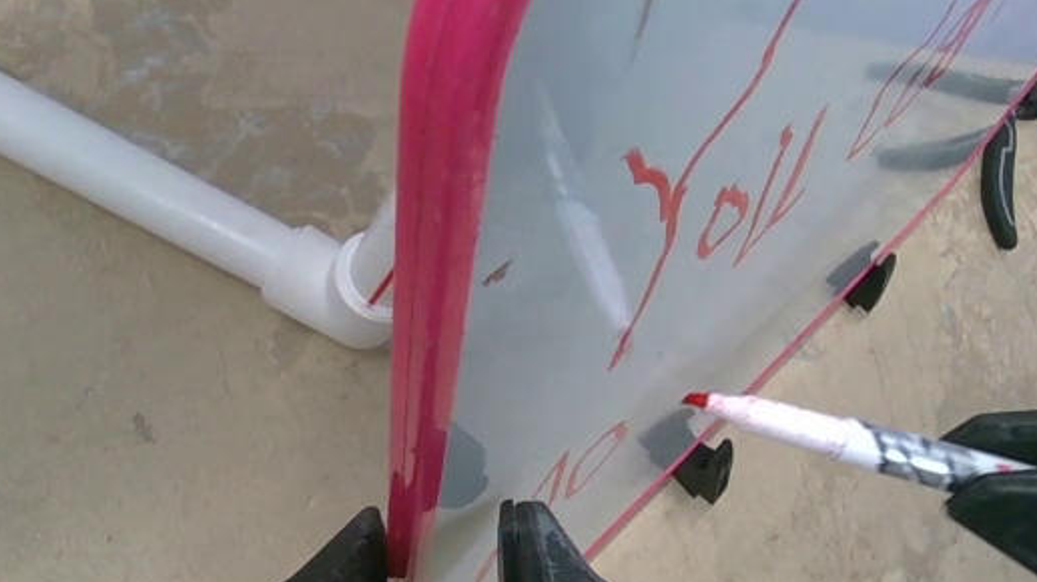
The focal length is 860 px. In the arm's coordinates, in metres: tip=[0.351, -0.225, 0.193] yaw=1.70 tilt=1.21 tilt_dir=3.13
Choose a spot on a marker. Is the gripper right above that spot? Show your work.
Marker: at (905, 456)
Where the gripper would land: (456, 516)
Offset right in the picture ≈ 0.093 m
Offset up in the picture ≈ 0.016 m
Picture right, in the arm's axes = (cos(yaw), sin(yaw)) = (cos(1.70), sin(1.70)) = (-0.129, 0.992)
Picture up, in the arm's axes = (-sin(yaw), cos(yaw)) = (-0.992, -0.129)
Move = offset right × picture right + offset up × picture up = 0.093 × (-0.129, 0.992) + 0.016 × (-0.992, -0.129) = (-0.028, 0.090) m
New position = tip + move = (0.351, -0.225) + (-0.028, 0.090) = (0.323, -0.135) m
Distance to move = √((-0.028)² + 0.090²) = 0.094 m
Lined up (within 0.02 m)? 0.094 ≥ 0.02, so no
